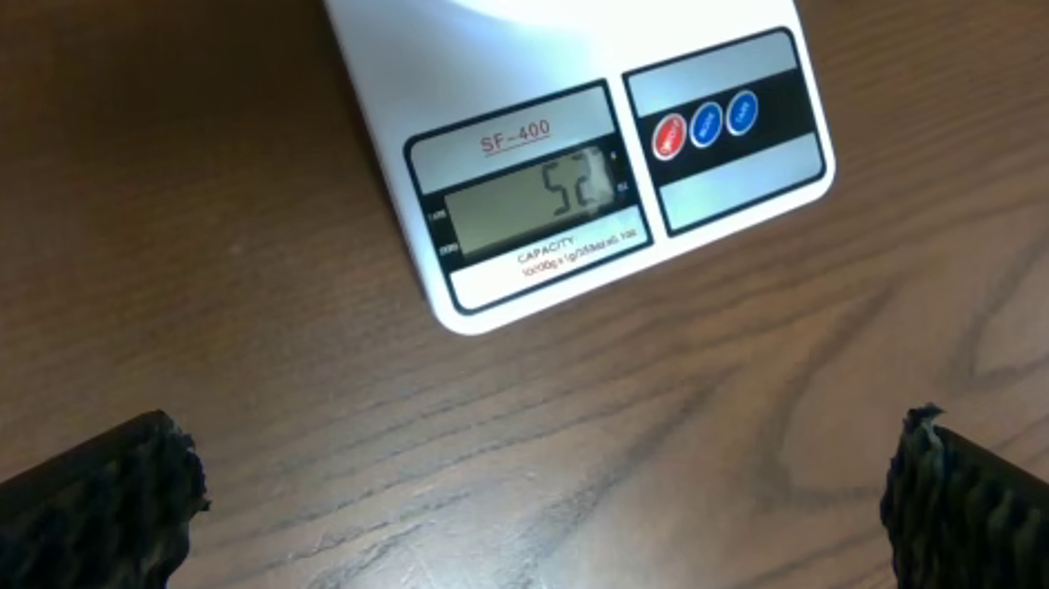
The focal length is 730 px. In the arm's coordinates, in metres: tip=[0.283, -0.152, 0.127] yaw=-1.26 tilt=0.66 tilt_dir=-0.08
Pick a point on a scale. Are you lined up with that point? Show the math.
Scale: pixel (583, 76)
Spot straight below the gripper: (416, 382)
Error right in the image ≈ 0.044 m
Error up in the image ≈ 0.094 m
Image right, in the arm's axes = (cos(yaw), sin(yaw)) = (cos(-1.26), sin(-1.26)) = (0.306, -0.952)
Image up, in the arm's axes = (-sin(yaw), cos(yaw)) = (0.952, 0.306)
Move = error right × image right + error up × image up = 0.044 × (0.306, -0.952) + 0.094 × (0.952, 0.306) = (0.103, -0.013) m
Goal = tip + move = (0.283, -0.152) + (0.103, -0.013) = (0.386, -0.165) m
Length of the move = √(0.103² + (-0.013)²) = 0.104 m
Lined up (within 0.02 m)? 0.104 ≥ 0.02, so no
